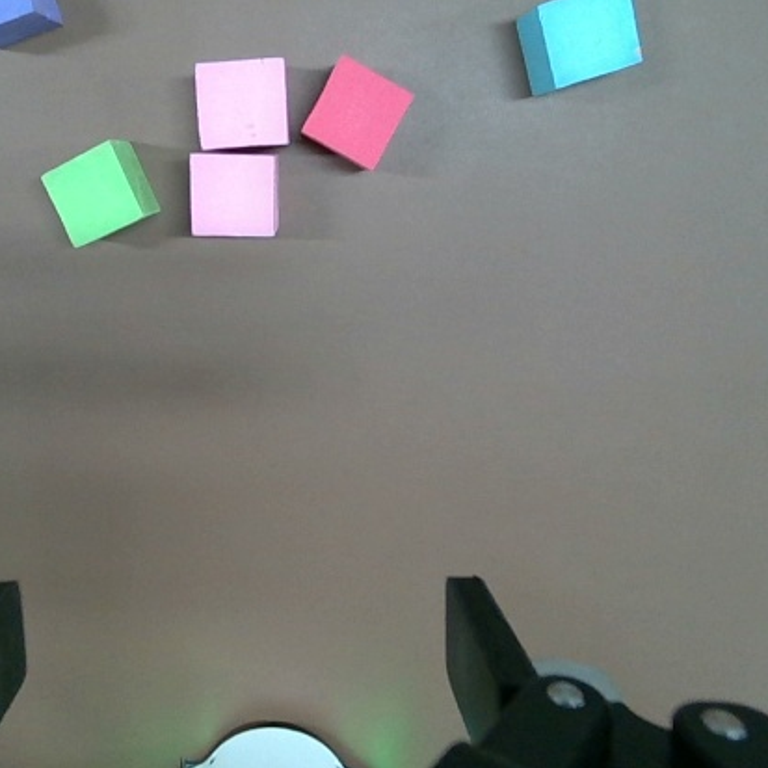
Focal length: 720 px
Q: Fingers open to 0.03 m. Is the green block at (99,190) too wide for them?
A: Yes
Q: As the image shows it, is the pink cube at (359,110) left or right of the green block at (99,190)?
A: right
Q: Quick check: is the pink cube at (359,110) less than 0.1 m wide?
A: Yes
